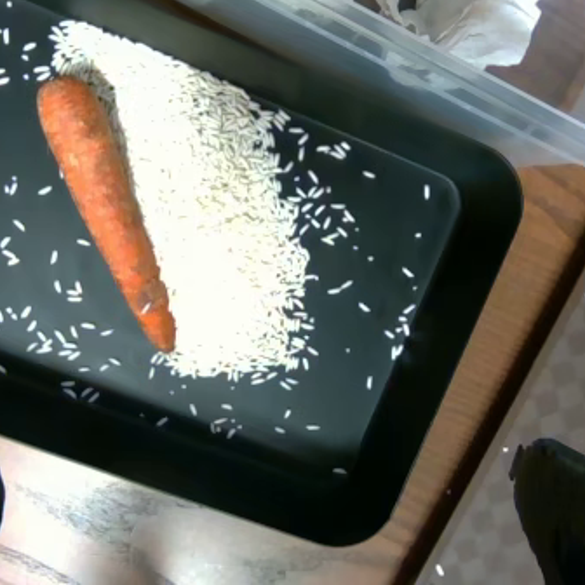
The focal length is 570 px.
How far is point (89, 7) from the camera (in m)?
0.250
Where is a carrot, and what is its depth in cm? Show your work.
Pixel: (72, 115)
Endpoints: (58, 78), (160, 351)
Span in the image = sqrt((160 - 58)^2 + (351 - 78)^2) = 291 px
Real span: about 12.9 cm
Distance = focal length * real span / span in the image = 570 * 12.9 / 291 = 25.3 cm
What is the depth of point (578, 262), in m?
0.287
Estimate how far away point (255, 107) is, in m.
0.265
